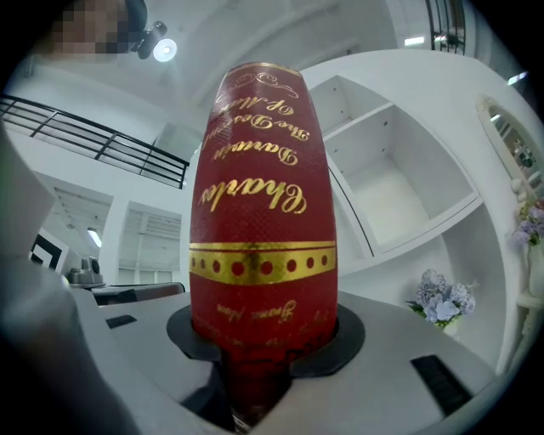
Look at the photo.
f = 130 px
I want to know how far point (368, 138) is from the camera.
A. 30.7 cm
B. 18.8 cm
Answer: A
Straight-line distance, point (208, 163) to point (381, 252)?
A. 18.0 cm
B. 28.2 cm
Answer: B
which one is more distant point (168, 287) or point (338, 175)
A. point (168, 287)
B. point (338, 175)
Answer: B
Next: depth of point (332, 160) minus depth of point (345, 188).
A. 6.2 cm
B. 12.3 cm
C. 3.1 cm
Answer: B
